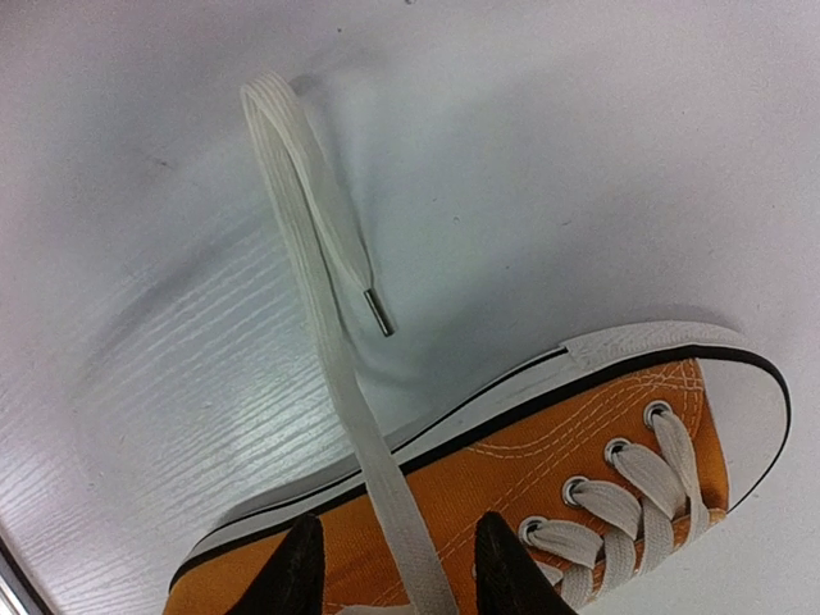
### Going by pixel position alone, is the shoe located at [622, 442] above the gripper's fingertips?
yes

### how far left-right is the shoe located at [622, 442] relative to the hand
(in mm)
62 to the right

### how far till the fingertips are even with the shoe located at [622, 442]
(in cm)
2

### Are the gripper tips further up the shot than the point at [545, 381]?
no

